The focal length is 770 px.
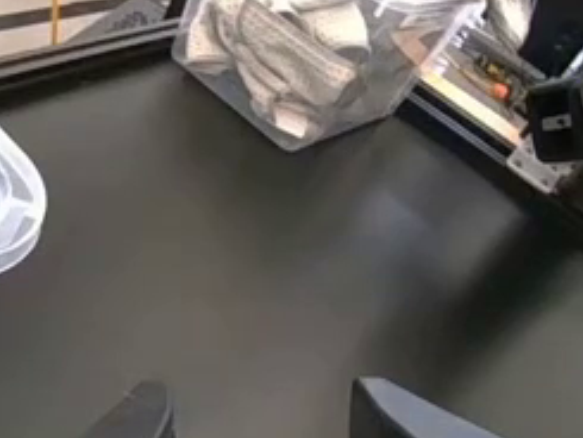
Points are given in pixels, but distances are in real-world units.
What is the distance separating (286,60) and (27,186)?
42.2 centimetres

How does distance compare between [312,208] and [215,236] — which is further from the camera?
[312,208]

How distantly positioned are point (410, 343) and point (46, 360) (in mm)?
251

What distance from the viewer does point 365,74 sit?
2.062 ft

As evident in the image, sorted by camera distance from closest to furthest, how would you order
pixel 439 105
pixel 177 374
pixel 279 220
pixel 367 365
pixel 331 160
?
1. pixel 177 374
2. pixel 367 365
3. pixel 279 220
4. pixel 331 160
5. pixel 439 105

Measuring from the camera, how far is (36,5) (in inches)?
101.26

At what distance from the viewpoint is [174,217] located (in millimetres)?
499

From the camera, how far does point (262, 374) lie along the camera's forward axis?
1.396 ft

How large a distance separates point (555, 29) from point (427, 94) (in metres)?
0.425

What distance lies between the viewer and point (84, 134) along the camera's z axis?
522mm

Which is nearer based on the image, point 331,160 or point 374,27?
point 374,27

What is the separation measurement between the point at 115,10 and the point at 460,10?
236.8 cm

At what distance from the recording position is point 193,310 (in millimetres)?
440

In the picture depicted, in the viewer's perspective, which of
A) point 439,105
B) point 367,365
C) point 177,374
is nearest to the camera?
point 177,374

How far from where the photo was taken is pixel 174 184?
0.528 metres

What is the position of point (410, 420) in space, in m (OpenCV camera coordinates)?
(0.014, 0.023, 0.090)

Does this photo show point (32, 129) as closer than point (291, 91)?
Yes

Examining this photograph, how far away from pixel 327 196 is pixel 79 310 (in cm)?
26.5

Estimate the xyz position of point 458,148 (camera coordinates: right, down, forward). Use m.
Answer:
(0.160, -0.067, 0.795)

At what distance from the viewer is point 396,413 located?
0.092 meters

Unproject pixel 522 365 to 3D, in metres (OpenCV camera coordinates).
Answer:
(0.160, 0.104, 0.560)

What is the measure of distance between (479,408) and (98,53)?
1.220 feet

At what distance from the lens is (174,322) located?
0.424m
